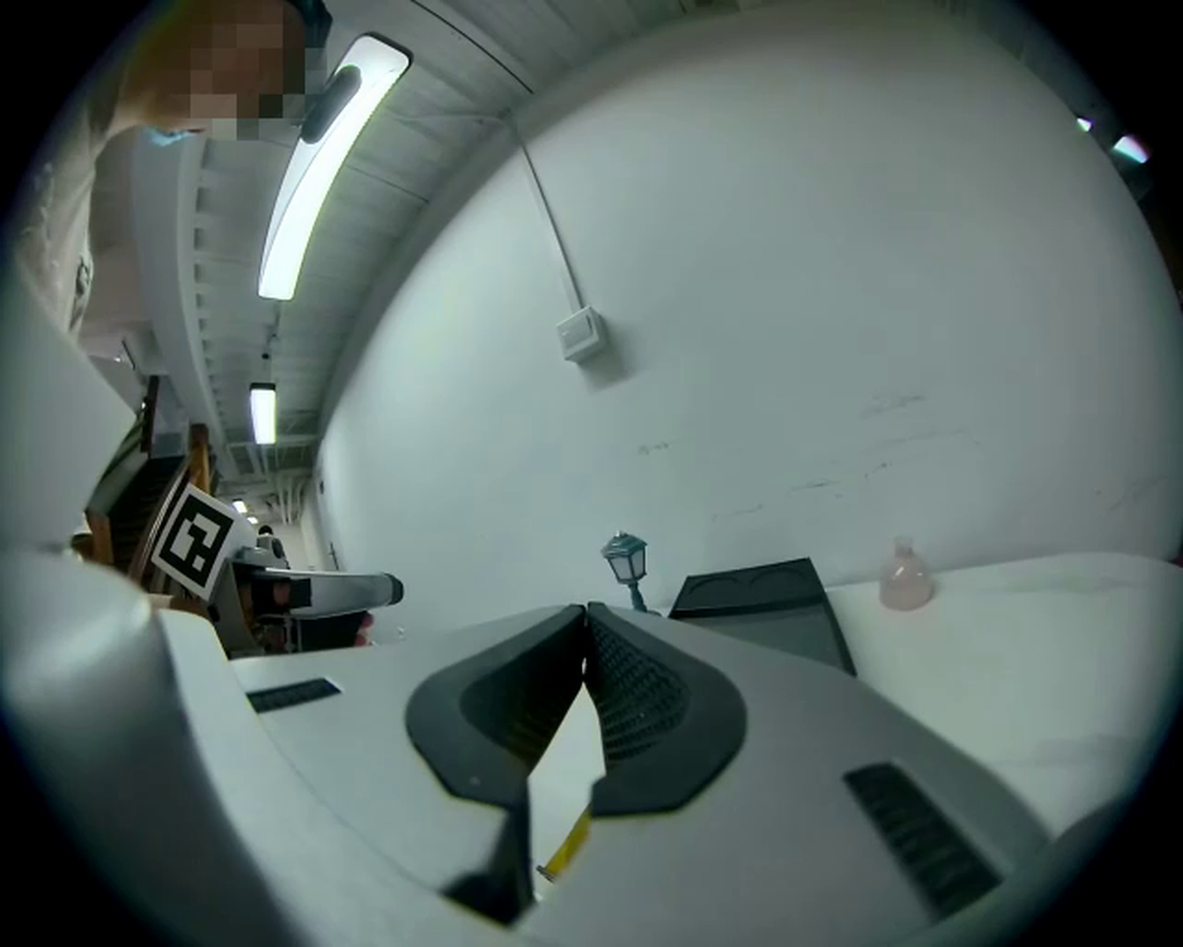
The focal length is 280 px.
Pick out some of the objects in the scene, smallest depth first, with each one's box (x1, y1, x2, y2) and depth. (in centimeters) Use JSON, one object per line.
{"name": "black tray", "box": [669, 559, 856, 677], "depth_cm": 29.3}
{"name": "small lantern lamp", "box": [601, 533, 647, 612], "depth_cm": 43.7}
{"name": "white wall switch box", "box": [556, 307, 606, 363], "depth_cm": 53.0}

